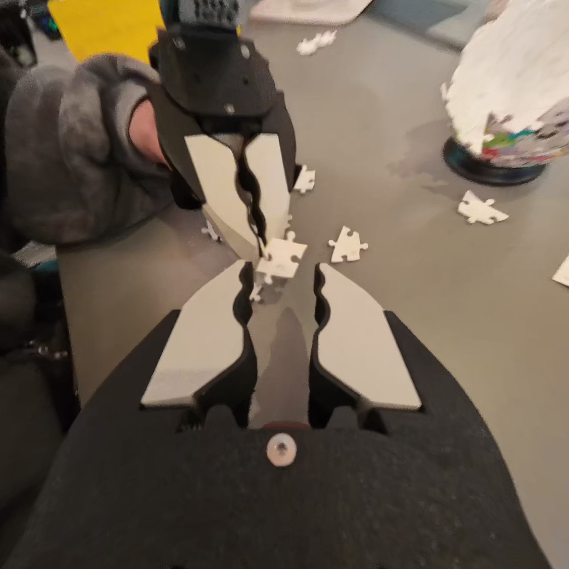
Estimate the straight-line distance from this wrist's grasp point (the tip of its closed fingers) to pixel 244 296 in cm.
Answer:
4.9

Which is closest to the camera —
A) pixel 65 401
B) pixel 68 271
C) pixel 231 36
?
pixel 231 36

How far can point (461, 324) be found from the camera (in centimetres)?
18.0

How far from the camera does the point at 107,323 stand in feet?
0.728

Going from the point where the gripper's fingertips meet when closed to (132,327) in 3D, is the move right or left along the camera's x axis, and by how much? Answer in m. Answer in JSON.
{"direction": "left", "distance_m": 0.138}

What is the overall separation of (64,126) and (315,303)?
25.9 cm

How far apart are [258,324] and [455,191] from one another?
22.9cm

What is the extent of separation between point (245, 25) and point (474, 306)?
64.0 cm

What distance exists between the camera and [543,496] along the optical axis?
13.4 cm

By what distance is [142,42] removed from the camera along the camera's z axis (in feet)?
1.346

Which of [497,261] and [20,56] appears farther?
[20,56]

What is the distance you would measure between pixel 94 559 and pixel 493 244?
277 mm

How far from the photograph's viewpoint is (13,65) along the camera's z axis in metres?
0.221

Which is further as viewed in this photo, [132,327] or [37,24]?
[37,24]

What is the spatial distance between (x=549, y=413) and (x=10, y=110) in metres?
0.469

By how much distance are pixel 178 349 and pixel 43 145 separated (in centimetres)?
27.3

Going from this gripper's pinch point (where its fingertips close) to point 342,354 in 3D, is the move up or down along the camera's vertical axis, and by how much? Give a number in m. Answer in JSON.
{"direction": "down", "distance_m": 0.032}

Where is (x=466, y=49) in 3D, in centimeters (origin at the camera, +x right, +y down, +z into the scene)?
(15.7, -20.3, 20.6)

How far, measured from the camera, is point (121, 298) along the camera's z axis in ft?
0.759

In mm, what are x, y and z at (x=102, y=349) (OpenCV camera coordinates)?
(-161, 58, 211)

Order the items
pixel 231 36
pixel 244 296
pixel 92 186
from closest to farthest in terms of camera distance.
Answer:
1. pixel 244 296
2. pixel 231 36
3. pixel 92 186

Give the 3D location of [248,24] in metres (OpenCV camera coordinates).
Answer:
(-0.071, -0.509, 0.468)

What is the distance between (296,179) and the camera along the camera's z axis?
0.264 meters

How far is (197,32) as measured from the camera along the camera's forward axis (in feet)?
0.474

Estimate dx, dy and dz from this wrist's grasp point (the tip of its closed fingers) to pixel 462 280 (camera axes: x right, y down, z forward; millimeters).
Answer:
(145, 7, 51)

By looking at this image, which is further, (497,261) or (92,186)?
(92,186)

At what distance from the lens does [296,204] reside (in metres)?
0.253
